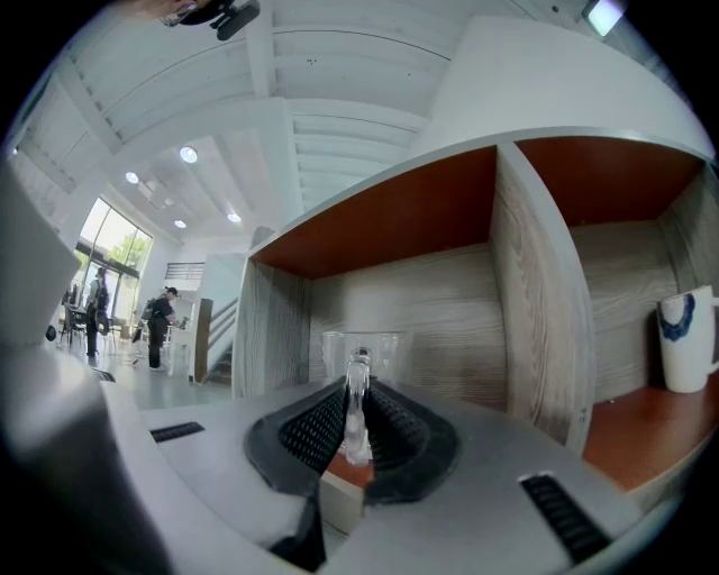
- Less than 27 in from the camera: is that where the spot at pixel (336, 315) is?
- Yes
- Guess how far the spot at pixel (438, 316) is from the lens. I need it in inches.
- That's 7.6 in.
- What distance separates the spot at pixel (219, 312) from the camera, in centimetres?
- The depth is 255.7 cm.
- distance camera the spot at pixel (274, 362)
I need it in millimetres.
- Estimated at 234 mm.
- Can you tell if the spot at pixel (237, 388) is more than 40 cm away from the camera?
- No
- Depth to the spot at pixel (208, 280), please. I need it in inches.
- Somewhere near 90.4 in.
